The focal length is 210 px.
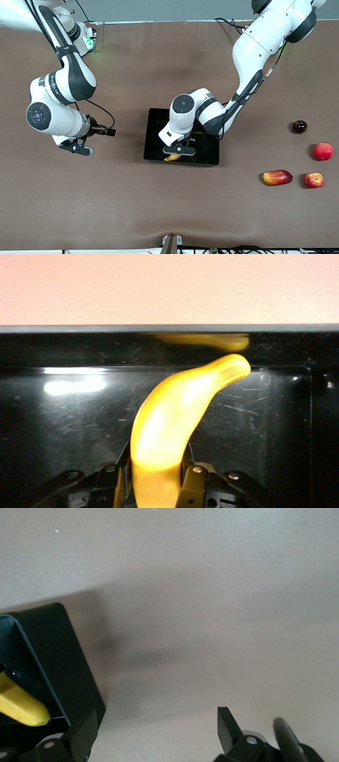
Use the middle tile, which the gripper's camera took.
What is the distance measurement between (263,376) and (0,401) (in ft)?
0.801

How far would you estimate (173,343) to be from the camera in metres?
0.108

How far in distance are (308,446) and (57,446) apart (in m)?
0.232

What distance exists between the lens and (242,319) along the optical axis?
0.191 metres

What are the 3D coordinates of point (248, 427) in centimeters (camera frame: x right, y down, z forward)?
(7.1, 4.1, 18.8)

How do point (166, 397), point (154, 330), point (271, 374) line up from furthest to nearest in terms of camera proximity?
1. point (271, 374)
2. point (166, 397)
3. point (154, 330)

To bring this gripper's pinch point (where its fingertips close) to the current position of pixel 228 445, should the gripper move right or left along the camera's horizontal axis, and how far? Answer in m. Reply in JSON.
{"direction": "right", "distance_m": 0.063}

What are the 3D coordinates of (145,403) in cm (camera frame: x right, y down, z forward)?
(-1.5, 1.2, 12.5)

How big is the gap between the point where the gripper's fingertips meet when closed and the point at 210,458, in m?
0.053

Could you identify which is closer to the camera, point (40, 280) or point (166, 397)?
point (166, 397)

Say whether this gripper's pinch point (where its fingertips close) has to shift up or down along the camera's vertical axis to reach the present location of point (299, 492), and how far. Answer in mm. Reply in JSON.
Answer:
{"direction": "down", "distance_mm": 39}

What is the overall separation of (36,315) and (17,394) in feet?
0.250

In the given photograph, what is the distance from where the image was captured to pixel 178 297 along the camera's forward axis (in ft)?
0.627

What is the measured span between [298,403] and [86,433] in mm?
197

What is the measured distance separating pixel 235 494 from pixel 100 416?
0.133 m

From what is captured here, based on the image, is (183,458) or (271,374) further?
(271,374)

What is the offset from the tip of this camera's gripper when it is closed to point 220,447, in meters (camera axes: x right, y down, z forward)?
(0.055, -0.003, 0.024)

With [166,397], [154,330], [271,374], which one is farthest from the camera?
[271,374]

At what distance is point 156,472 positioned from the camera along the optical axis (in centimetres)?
12.0

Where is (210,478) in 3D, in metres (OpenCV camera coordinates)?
(0.023, 0.056, 0.119)

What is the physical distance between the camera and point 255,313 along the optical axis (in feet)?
0.627

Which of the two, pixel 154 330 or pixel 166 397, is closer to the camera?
pixel 154 330

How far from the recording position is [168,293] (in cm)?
19.1

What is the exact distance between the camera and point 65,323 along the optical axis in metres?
0.191

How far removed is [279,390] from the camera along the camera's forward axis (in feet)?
0.615

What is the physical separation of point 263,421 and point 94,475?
0.148m

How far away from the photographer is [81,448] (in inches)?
7.43
